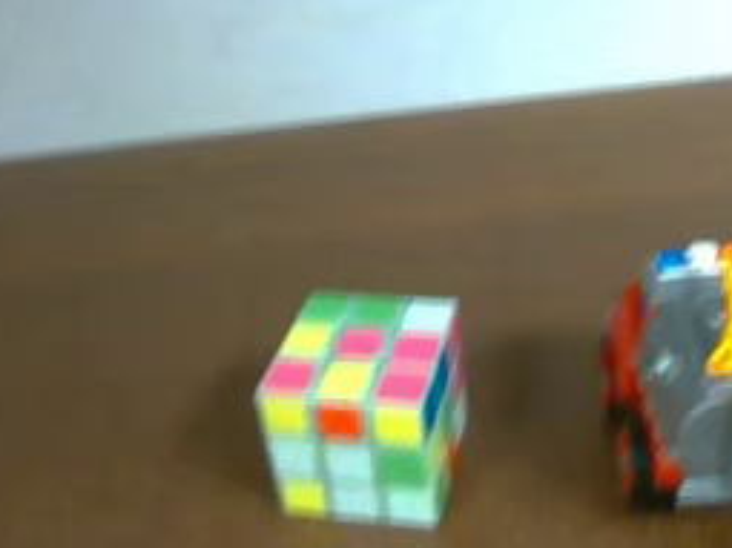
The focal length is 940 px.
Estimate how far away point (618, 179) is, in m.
0.522
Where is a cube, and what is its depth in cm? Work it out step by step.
Position in the image: (360, 397)
Edges: (352, 520), (368, 293)
Size in pixels = √((368 − 352)² + (520 − 293)²) = 228 px
True size ≈ 7.9 cm
Distance from the camera = focal length × true size / size in pixels = 940 × 7.9 / 228 = 32.6 cm
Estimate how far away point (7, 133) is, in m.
0.608
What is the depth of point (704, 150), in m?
0.544
